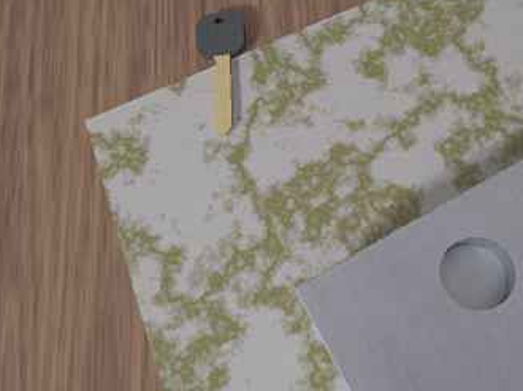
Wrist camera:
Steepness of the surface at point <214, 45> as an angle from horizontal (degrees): 0 deg
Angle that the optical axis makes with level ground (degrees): 68 deg
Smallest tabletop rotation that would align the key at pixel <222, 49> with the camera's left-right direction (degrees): 88 deg
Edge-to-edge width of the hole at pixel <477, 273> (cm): 2.0 cm
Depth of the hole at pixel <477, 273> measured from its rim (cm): 1.0 cm
